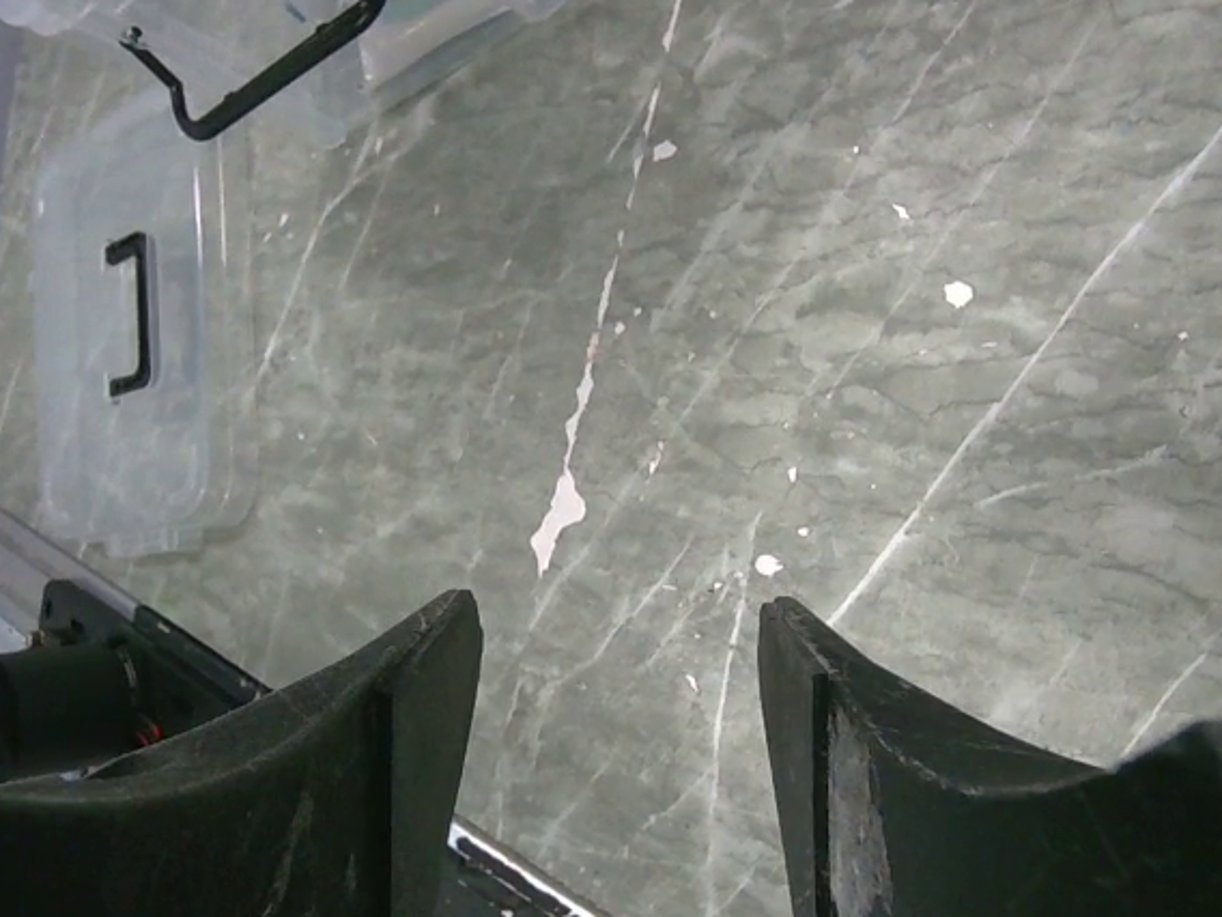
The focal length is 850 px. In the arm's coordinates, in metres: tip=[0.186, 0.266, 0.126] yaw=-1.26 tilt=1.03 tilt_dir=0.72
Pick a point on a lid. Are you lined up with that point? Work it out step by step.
Lid: pixel (140, 231)
Spot straight below the gripper: (857, 579)
Gap right in the image ≈ -0.352 m
Gap up in the image ≈ 0.160 m
Image right, in the arm's axes = (cos(yaw), sin(yaw)) = (cos(-1.26), sin(-1.26)) = (0.306, -0.952)
Image up, in the arm's axes = (-sin(yaw), cos(yaw)) = (0.952, 0.306)
Move = gap right × image right + gap up × image up = -0.352 × (0.306, -0.952) + 0.160 × (0.952, 0.306) = (0.045, 0.384) m
Goal = tip + move = (0.186, 0.266) + (0.045, 0.384) = (0.231, 0.650) m
Length of the move = √(0.045² + 0.384²) = 0.387 m
Lined up (within 0.02 m)? 0.387 ≥ 0.02, so no
